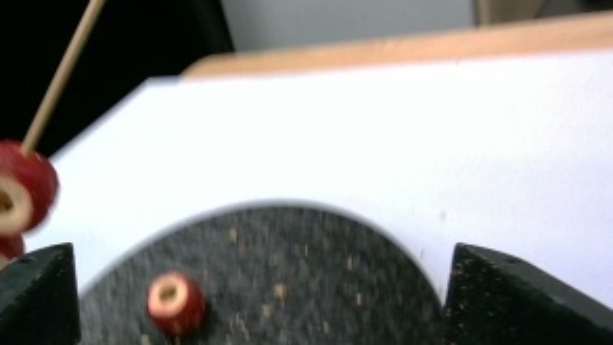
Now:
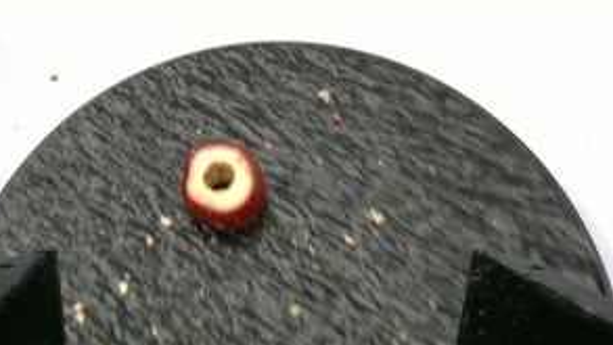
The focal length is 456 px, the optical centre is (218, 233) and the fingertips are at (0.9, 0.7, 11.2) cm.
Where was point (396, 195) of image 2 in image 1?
[290, 273]
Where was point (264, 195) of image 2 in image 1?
[201, 300]
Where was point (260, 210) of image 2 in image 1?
[202, 311]
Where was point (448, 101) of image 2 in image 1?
[305, 211]
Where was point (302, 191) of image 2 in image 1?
[232, 297]
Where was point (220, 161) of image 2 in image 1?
[168, 284]
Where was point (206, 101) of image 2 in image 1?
[163, 262]
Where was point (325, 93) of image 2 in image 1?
[233, 232]
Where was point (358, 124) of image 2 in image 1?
[258, 244]
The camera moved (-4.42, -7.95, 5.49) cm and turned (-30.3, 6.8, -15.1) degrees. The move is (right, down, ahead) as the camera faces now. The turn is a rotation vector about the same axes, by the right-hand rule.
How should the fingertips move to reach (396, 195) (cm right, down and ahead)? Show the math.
Match in image 1: (290, 273)
Lens distortion: small
Without the rotation = (290, 273) rotated by (30.3, -6.8, 15.1) degrees = (259, 34)
Parallax in y = 34 − 195 = -161 px
Pixels from centre = 34 − 233 = -199 px
Depth = (focal length × move down − pixels from centre × move ahead) / parallax = (456 × (-7.95) − (-199) × 5.49) / (-161) = (-3625.2 − (-1092.51)) / (-161) = -2532.69 / (-161) = 15.7 cm
Right of the camera = (x − centre x) × depth / focal length = (396 − 218) × 15.7 / 456 = 6.1 cm
Down from the camera = (y − centre y) × depth / focal length = (195 − 233) × 15.7 / 456 = -1.3 cm
From the fingertips = (right, down, depth) − fingertips = (6.1, -1.3, 15.7) − (0.9, 0.7, 11.2) = (5.2, -2.0, 4.5) cm
Between the fingers? no
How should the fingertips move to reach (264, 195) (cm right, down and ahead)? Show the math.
Match in image 1: (201, 300)
Lens distortion: small
Without the rotation = (201, 300) rotated by (30.3, -6.8, 15.1) degrees = (158, 36)
Parallax in y = 36 − 195 = -159 px
Pixels from centre = 36 − 233 = -197 px
Depth = (focal length × move down − pixels from centre × move ahead) / parallax = (456 × (-7.95) − (-197) × 5.49) / (-159) = (-3625.2 − (-1081.53)) / (-159) = -2543.67 / (-159) = 16.0 cm
Right of the camera = (x − centre x) × depth / focal length = (264 − 218) × 16.0 / 456 = 1.6 cm
Down from the camera = (y − centre y) × depth / focal length = (195 − 233) × 16.0 / 456 = -1.3 cm
From the fingertips = (right, down, depth) − fingertips = (1.6, -1.3, 16.0) − (0.9, 0.7, 11.2) = (0.7, -2.0, 4.8) cm
Between the fingers? no
